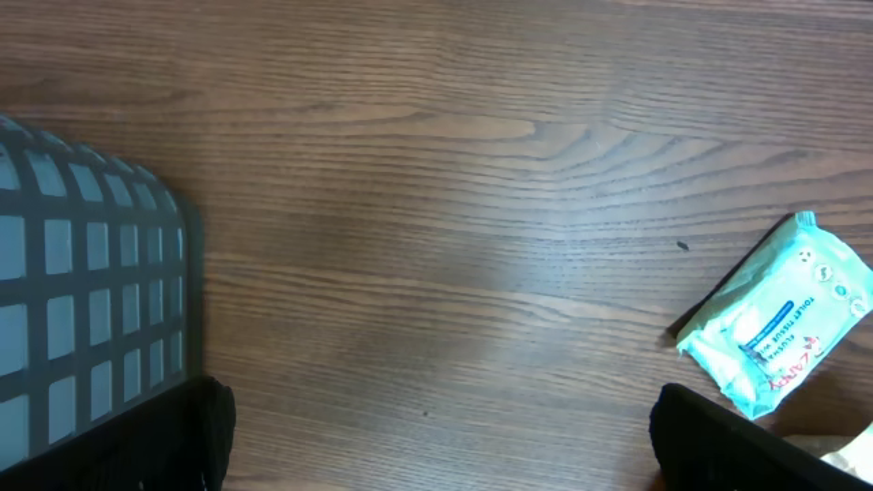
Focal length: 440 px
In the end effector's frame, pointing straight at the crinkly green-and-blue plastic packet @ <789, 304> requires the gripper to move down.
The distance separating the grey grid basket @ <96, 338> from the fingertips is 8.0 inches.
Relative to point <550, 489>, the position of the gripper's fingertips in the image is higher.
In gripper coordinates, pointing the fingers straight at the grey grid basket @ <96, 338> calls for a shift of 6.5 inches to the left and 2.5 inches down.
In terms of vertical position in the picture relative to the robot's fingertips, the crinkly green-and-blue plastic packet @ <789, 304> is further up.
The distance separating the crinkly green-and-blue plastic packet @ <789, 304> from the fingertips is 11.5 inches.
